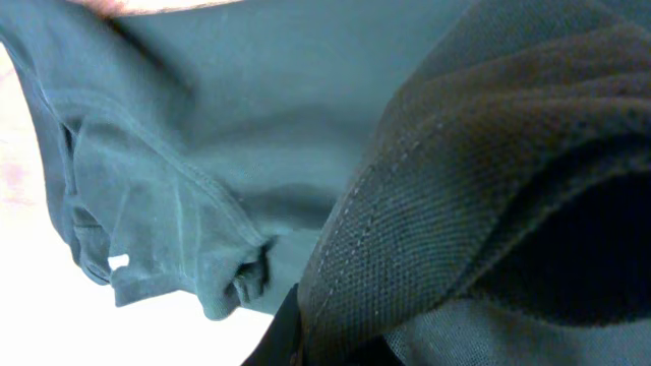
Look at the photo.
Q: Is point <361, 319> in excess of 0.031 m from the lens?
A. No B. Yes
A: B
